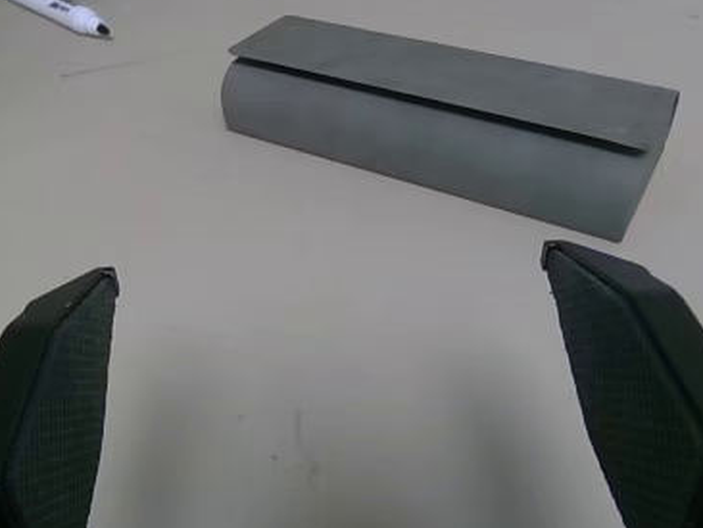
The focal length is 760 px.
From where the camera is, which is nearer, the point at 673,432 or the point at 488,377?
the point at 673,432

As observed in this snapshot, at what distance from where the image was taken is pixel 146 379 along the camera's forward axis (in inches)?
8.41

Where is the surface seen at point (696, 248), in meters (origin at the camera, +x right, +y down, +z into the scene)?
(0.108, -0.005, 0.249)

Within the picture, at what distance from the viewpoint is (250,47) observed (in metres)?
0.293

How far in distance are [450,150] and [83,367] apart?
0.178m

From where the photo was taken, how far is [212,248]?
0.837 ft

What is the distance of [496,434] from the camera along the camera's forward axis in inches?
7.84

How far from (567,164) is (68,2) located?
0.279 meters

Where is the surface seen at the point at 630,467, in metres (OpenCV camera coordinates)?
(0.036, 0.026, 0.103)

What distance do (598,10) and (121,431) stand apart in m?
0.304

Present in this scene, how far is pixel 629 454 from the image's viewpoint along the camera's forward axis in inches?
4.06

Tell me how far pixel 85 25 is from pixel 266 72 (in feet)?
0.471

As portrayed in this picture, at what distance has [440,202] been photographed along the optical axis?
27.0 cm

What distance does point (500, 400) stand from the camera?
20.7 cm

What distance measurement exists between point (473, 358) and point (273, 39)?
0.156 m

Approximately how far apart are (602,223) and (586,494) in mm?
96

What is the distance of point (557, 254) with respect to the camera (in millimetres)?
130

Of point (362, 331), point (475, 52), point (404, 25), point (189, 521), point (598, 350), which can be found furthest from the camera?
point (404, 25)

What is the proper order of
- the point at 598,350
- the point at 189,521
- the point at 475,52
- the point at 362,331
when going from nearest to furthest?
1. the point at 598,350
2. the point at 189,521
3. the point at 362,331
4. the point at 475,52

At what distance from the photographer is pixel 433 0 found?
39.2 cm

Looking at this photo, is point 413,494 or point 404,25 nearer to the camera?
point 413,494

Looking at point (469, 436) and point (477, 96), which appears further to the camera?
point (477, 96)

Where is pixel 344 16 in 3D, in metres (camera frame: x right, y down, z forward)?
(-0.004, -0.127, 0.383)
